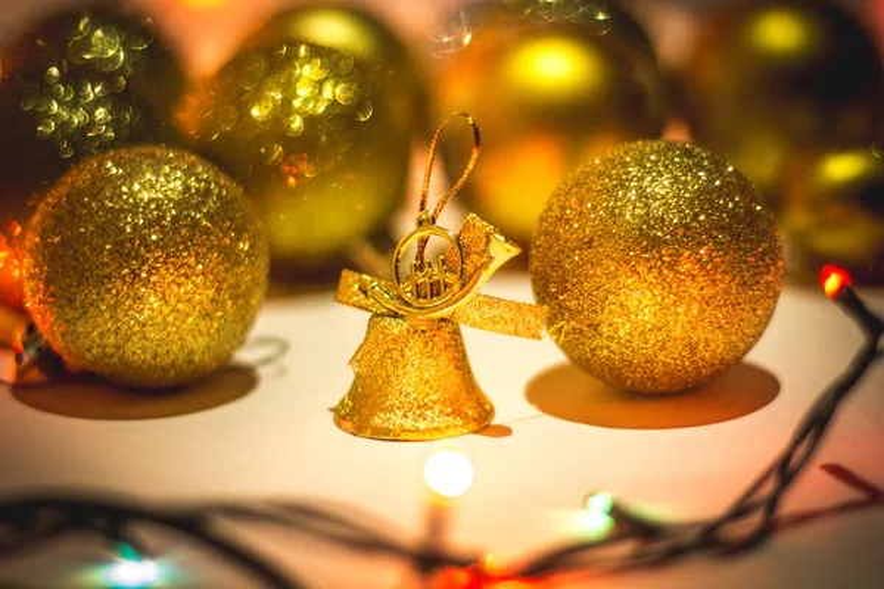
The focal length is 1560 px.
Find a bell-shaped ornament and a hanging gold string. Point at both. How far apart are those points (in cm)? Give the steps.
Bell-shaped ornament: at (413, 385), depth ~ 36.8 cm
Hanging gold string: at (430, 171), depth ~ 37.3 cm
Difference across the image ~ 5.1 cm
Depth difference = 37.3 - 36.8 = 0.5 cm
Total distance = sqrt(difference across the image**2 + depth difference**2) = sqrt(5.1**2 + 0.5**2) = 5.1 cm
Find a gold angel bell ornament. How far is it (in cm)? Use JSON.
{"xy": [429, 324], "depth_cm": 36.9}
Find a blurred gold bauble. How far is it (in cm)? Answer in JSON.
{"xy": [314, 127], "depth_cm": 46.1}
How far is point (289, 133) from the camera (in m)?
0.460
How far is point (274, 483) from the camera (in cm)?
35.1
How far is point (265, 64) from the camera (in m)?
0.461
